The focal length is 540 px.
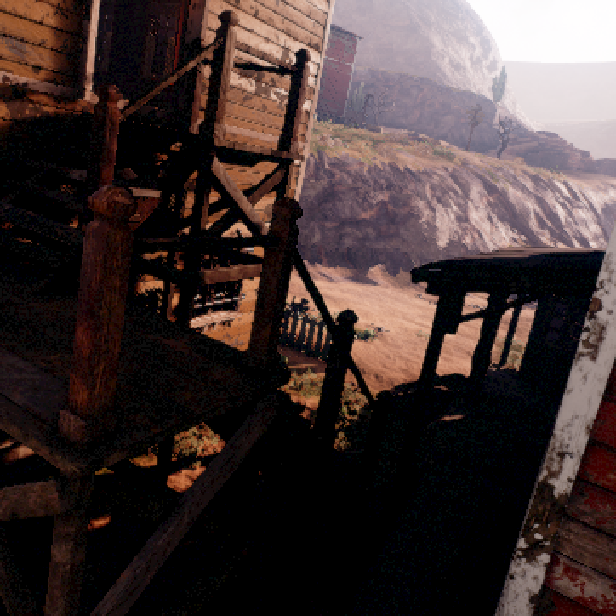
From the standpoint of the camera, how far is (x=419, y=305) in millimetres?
21300

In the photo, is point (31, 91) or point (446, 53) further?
point (446, 53)

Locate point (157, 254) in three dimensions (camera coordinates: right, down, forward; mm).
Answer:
(-2137, -801, 7868)

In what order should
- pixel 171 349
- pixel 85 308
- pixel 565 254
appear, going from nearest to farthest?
pixel 85 308
pixel 171 349
pixel 565 254

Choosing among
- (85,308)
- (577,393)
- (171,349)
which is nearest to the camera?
(85,308)

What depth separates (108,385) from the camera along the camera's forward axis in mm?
2552

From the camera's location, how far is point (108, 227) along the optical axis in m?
2.30

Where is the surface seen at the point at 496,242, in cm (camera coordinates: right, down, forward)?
(1015, -361, 2866)

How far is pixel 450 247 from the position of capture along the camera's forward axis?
27.3 metres

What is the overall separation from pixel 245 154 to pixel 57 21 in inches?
93.4

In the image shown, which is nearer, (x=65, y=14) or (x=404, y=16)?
(x=65, y=14)

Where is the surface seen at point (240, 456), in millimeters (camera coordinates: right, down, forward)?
(-431, 965, 3669)

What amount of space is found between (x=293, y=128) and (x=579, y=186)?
37225mm

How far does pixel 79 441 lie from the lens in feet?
8.29

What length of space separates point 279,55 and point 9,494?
7.86m

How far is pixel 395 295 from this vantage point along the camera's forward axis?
2228cm

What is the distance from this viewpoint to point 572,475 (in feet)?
8.94

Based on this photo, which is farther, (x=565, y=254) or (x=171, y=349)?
(x=565, y=254)

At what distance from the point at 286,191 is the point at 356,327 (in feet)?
34.4

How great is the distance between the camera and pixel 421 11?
70.3m

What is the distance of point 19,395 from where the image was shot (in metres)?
2.91

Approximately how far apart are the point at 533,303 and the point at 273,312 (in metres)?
23.2

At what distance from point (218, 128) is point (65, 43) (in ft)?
6.85
